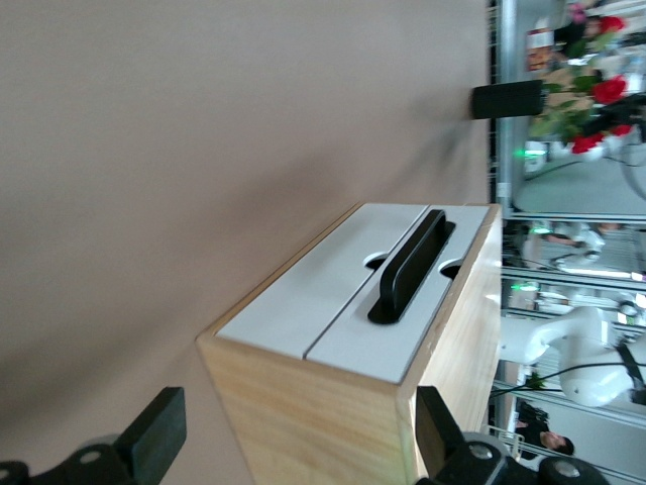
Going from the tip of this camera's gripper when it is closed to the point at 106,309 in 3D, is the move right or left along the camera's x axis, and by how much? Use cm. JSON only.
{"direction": "left", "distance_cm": 15.3}

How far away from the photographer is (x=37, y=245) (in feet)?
0.81

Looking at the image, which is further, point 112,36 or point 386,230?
point 386,230

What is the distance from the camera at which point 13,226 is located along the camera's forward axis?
0.24 metres

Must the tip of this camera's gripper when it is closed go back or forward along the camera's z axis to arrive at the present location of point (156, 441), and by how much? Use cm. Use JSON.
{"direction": "back", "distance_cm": 3.8}

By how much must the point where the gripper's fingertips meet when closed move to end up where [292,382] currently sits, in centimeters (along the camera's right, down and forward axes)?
(-1.7, 4.8, 15.5)

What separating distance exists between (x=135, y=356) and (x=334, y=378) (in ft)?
0.53

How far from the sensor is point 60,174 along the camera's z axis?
0.26 m

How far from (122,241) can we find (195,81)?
0.15m

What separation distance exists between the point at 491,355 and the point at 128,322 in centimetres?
45.5

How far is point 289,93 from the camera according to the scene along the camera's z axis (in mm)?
450

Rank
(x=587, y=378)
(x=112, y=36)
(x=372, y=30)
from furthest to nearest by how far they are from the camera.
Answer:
(x=587, y=378) → (x=372, y=30) → (x=112, y=36)

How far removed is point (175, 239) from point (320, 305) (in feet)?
0.48

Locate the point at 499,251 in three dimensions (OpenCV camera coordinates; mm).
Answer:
(227, 6, 512)

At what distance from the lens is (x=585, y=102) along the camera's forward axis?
1.05 metres

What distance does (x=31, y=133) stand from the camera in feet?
0.79

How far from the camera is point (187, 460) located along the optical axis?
36.2 centimetres

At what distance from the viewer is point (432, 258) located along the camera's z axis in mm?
401

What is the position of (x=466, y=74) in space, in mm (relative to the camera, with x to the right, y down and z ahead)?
(408, -501, 1129)

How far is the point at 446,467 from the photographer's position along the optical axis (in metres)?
0.10

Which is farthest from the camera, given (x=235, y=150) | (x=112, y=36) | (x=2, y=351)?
(x=235, y=150)

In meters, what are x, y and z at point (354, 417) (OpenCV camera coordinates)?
(0.022, 0.130, 0.297)

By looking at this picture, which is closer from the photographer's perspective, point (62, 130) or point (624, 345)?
point (62, 130)

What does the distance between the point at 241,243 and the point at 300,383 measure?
160 mm

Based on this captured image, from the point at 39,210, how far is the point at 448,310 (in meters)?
0.31

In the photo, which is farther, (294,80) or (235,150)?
(294,80)

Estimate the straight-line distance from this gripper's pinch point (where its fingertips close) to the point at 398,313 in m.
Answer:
0.19
